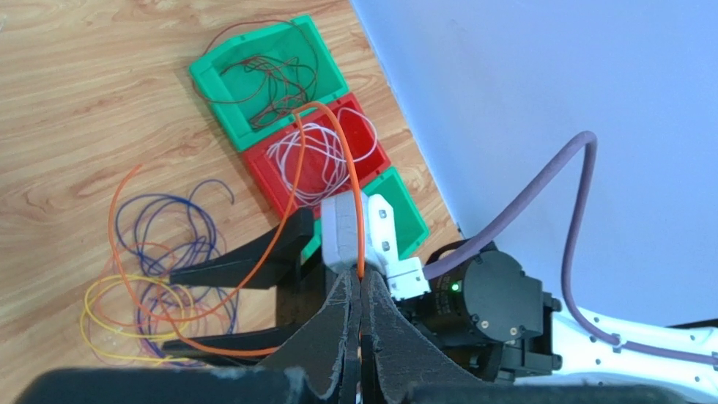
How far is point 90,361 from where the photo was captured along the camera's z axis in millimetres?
469

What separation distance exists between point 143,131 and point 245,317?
0.829 feet

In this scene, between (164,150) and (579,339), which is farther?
(164,150)

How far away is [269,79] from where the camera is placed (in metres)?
0.69

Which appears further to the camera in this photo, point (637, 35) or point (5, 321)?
point (637, 35)

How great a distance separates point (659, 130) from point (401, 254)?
1.364 feet

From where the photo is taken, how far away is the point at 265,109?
0.68 m

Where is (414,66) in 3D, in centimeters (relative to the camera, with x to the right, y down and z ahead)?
(10.3, -25.1, 89.3)

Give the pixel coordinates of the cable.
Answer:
(353, 177)

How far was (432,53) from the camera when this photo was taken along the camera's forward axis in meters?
0.86

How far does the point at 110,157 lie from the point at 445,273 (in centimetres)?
41.8

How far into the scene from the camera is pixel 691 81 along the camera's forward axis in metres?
0.64

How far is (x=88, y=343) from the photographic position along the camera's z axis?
1.549 feet

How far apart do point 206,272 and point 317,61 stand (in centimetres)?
43.1

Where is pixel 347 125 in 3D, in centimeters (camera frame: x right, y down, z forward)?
(-1.6, -10.9, 68.7)

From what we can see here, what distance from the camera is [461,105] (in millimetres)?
869

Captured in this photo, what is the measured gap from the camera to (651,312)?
801mm

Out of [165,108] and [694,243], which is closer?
[165,108]
